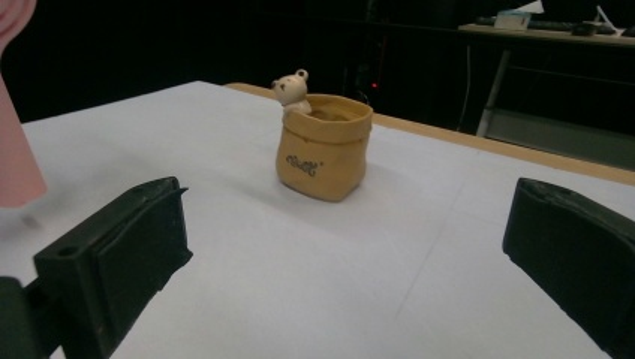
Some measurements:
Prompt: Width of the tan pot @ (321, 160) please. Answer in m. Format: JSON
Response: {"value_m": 0.074}

